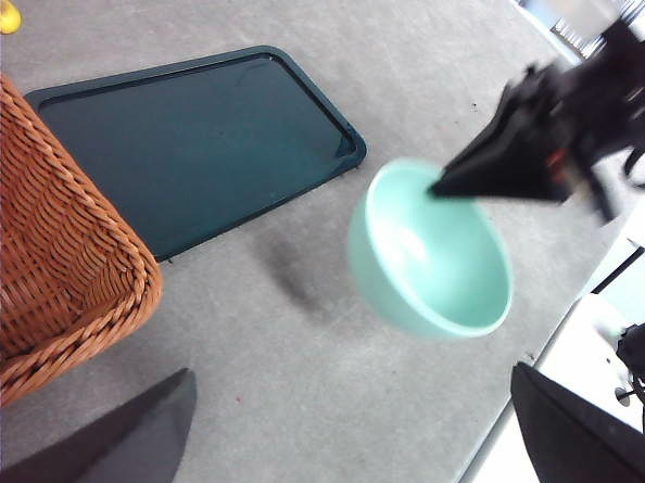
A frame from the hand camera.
The flat dark tray at (186, 141) is the target; the vertical direction the basket at (54, 250) needs to travel in the image is up.
Horizontal move in the image needed to bring the flat dark tray at (186, 141) to the basket at (54, 250): left.
